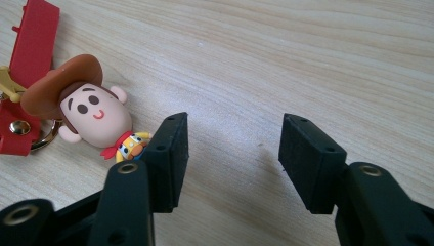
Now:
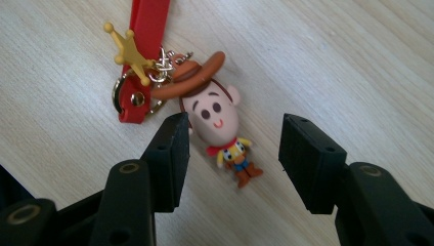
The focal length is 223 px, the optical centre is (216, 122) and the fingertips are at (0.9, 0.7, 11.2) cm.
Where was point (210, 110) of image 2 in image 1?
[86, 104]
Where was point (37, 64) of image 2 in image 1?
out of view
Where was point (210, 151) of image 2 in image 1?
[107, 153]
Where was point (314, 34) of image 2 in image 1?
[190, 38]
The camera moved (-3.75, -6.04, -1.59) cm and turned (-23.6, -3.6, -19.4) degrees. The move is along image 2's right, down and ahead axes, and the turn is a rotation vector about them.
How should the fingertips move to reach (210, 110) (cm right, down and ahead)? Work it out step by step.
Match in image 1: (86, 104)
Lens distortion: small
Without the rotation = (86, 104) rotated by (23.6, 3.6, 19.4) degrees = (115, -42)
Shift in y = -42 - 110 = -152 px
Pixels from centre = -42 - 122 = -164 px
Depth = (focal length * move down - pixels from centre * move ahead) / shift = (223 * (-6.04) - (-164) * (-1.59)) / (-152) = (-1346.92 - 260.76) / (-152) = -1607.68 / (-152) = 10.6 cm
Right of the camera = (x - centre x) * depth / focal length = (210 - 216) * 10.6 / 223 = -0.3 cm
Down from the camera = (y - centre y) * depth / focal length = (110 - 122) * 10.6 / 223 = -0.6 cm
From the fingertips = (right, down, depth) - fingertips = (-0.3, -0.6, 10.6) - (0.9, 0.7, 11.2) = (-1.2, -1.3, -0.6) cm
Would closing now pinch that exact spot? maybe
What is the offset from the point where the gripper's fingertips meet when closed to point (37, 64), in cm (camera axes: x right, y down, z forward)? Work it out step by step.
Match in image 1: out of view, so can't triangulate
Depth by eye ≈ 12.8 cm
Right of the camera = (x - centre x) * depth / focal length = (37 - 216) * 12.8 / 223 = -10.3 cm
Down from the camera = (y - centre y) * depth / focal length = (64 - 122) * 12.8 / 223 = -3.3 cm
From the fingertips = (right, down, depth) - fingertips = (-10.3, -3.3, 12.8) - (0.9, 0.7, 11.2) = (-11.2, -4.0, 1.6) cm
Would closing now pinch that exact spot? no
